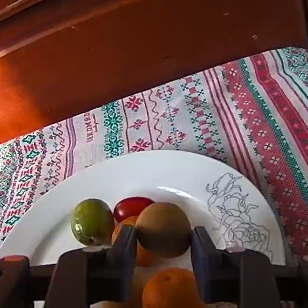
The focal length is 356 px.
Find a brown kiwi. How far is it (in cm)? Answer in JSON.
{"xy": [163, 228], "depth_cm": 13.4}
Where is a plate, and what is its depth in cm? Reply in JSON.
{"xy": [147, 173], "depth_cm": 26.5}
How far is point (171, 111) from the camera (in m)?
0.32
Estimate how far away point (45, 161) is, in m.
0.34
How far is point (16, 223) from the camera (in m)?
0.27
